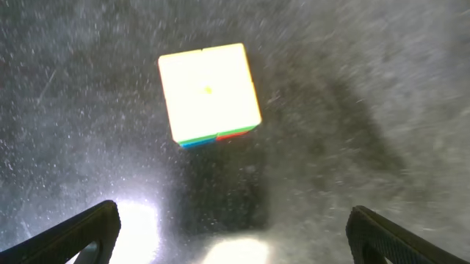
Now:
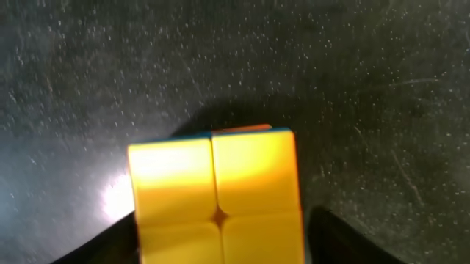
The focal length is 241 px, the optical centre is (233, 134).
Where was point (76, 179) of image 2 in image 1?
[112, 120]
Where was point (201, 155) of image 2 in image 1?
[198, 58]
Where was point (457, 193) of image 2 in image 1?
[359, 100]
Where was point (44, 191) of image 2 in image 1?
[90, 131]
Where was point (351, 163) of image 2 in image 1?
[291, 89]
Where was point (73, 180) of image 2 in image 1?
[110, 121]
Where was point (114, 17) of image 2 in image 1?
[130, 19]
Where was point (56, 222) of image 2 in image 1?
[100, 151]
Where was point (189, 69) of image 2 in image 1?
[180, 44]
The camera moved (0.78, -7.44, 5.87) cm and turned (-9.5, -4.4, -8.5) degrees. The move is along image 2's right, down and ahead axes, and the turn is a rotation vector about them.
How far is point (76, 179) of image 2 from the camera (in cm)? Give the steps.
In image 1: (112, 120)
Lens distortion: small
With the camera's turn undone = (112, 120) rotated by (9.5, 4.4, 8.5) degrees = (137, 64)
Parallax in y = 64 − 179 = -115 px
Pixels from centre = 64 − 134 = -70 px
Depth = (focal length × move down − pixels from centre × move ahead) ÷ parallax = (241 × (-7.44) − (-70) × 5.87) ÷ (-115) = (-1793.04 − (-410.9)) ÷ (-115) = -1382.14 ÷ (-115) = 12.0 cm
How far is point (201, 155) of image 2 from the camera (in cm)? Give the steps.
In image 1: (198, 58)
Lens distortion: small
With the camera's turn undone = (198, 58) rotated by (9.5, 4.4, 8.5) degrees = (230, 9)
Parallax in y = 9 − 155 = -146 px
Pixels from centre = 9 − 134 = -125 px
Depth = (focal length × move down − pixels from centre × move ahead) ÷ parallax = (241 × (-7.44) − (-125) × 5.87) ÷ (-146) = (-1793.04 − (-733.75)) ÷ (-146) = -1059.29 ÷ (-146) = 7.3 cm
